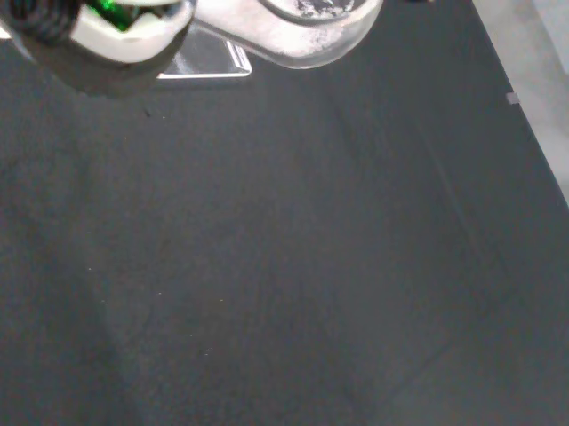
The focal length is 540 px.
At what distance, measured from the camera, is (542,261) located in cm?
68.1

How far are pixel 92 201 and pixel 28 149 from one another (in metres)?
0.042

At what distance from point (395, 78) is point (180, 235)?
34.8cm

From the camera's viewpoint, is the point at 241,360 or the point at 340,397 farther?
the point at 340,397

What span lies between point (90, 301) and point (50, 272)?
0.082 ft

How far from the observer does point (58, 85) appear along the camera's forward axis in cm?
31.4

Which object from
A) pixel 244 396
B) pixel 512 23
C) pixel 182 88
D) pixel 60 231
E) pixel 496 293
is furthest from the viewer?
pixel 512 23

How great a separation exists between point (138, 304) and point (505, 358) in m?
0.396

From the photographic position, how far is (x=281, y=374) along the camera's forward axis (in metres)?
0.351

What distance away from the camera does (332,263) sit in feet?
1.378

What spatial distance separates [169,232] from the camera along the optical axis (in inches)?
13.01

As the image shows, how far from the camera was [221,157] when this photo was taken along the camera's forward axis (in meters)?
0.379

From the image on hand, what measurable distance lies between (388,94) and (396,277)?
8.02 inches

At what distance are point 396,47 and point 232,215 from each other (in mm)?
347

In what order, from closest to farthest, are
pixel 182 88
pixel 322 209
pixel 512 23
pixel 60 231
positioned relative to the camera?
1. pixel 60 231
2. pixel 182 88
3. pixel 322 209
4. pixel 512 23

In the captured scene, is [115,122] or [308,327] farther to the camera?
[308,327]

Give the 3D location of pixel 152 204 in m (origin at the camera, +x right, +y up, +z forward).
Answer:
(-0.081, 0.006, 0.329)

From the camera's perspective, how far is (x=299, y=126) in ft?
1.473

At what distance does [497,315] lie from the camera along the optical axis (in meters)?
0.561

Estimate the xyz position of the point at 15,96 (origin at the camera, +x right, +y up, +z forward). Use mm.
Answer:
(-146, 63, 295)

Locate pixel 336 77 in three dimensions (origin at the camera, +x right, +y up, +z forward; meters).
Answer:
(0.046, 0.128, 0.510)

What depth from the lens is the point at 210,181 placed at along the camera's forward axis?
0.365 meters

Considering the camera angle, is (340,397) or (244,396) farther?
(340,397)
